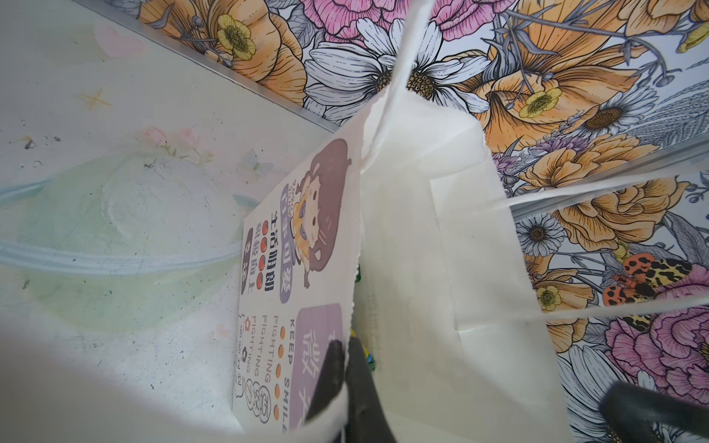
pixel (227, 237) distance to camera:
32.7 cm
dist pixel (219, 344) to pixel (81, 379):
11.1 cm
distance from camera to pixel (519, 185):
68.8 cm
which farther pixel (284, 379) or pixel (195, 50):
Pixel (195, 50)
